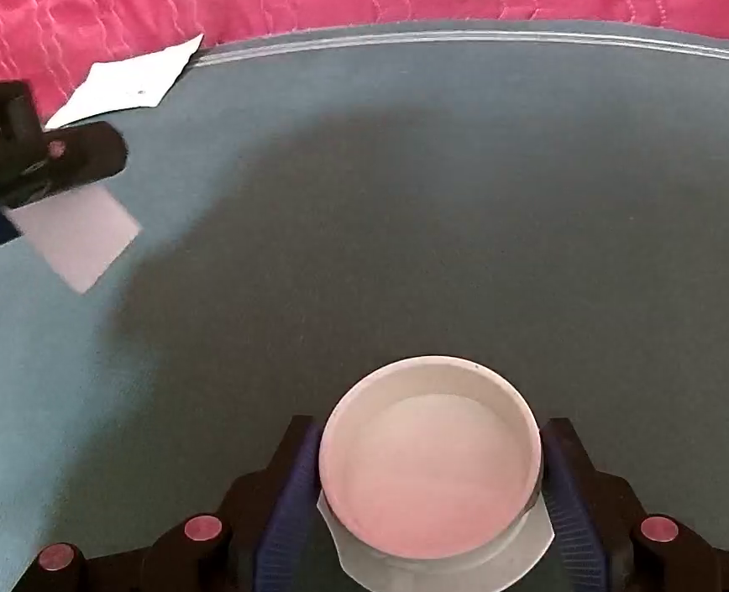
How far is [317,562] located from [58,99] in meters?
0.621

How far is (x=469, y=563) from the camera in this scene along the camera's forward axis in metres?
0.104

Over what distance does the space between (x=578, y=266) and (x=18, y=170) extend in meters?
0.178

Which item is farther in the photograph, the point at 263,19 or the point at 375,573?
the point at 263,19

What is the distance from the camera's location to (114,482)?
0.521ft

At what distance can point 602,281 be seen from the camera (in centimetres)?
17.2

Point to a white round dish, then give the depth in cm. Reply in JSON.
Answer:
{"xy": [432, 464], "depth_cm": 11.3}

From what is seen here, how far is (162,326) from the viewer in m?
0.203

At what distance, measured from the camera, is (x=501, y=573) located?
10.8 cm

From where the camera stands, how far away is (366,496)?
111mm

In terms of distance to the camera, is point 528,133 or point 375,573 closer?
point 375,573

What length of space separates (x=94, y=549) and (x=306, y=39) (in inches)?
14.88

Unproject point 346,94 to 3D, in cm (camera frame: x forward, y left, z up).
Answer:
(30.1, 1.3, 12.3)

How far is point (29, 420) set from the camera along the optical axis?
0.185 m

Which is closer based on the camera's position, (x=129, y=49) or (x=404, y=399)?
(x=404, y=399)

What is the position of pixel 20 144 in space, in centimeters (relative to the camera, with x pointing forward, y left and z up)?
(8.5, 7.1, 3.0)

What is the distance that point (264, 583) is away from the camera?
2.92 inches

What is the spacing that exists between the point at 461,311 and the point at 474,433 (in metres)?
0.068
